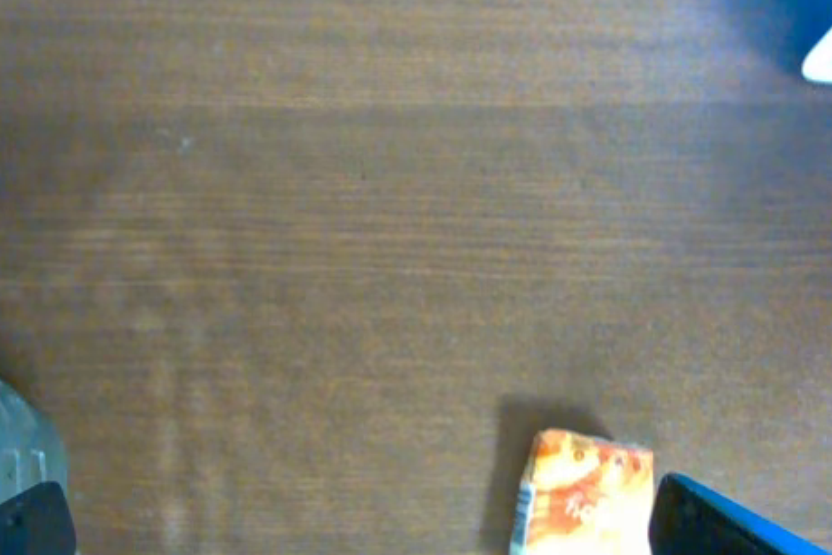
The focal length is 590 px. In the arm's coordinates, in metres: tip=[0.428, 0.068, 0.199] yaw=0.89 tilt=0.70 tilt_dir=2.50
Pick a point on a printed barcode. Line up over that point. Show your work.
Printed barcode: at (527, 487)
Where the gripper would land: (374, 472)
Gap right in the image ≈ 0.072 m
Gap up in the image ≈ -0.006 m
Image right, in the arm's axes = (cos(yaw), sin(yaw)) = (cos(0.89), sin(0.89)) = (0.629, 0.777)
Image up, in the arm's axes = (-sin(yaw), cos(yaw)) = (-0.777, 0.629)
Move = gap right × image right + gap up × image up = 0.072 × (0.629, 0.777) + (-0.006) × (-0.777, 0.629) = (0.050, 0.052) m
New position = tip + move = (0.428, 0.068) + (0.050, 0.052) = (0.478, 0.120) m
Length of the move = √(0.050² + 0.052²) = 0.072 m
Lined up before moving (within 0.02 m)? 0.072 ≥ 0.02, so no
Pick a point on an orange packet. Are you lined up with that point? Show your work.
Orange packet: at (577, 554)
Where the gripper would land: (374, 472)
Gap right in the image ≈ 0.092 m
Gap up in the image ≈ -0.035 m
Image right, in the arm's axes = (cos(yaw), sin(yaw)) = (cos(0.89), sin(0.89)) = (0.629, 0.777)
Image up, in the arm's axes = (-sin(yaw), cos(yaw)) = (-0.777, 0.629)
Move = gap right × image right + gap up × image up = 0.092 × (0.629, 0.777) + (-0.035) × (-0.777, 0.629) = (0.085, 0.049) m
New position = tip + move = (0.428, 0.068) + (0.085, 0.049) = (0.513, 0.117) m
Length of the move = √(0.085² + 0.049²) = 0.098 m
Lined up (within 0.02 m)? 0.098 ≥ 0.02, so no
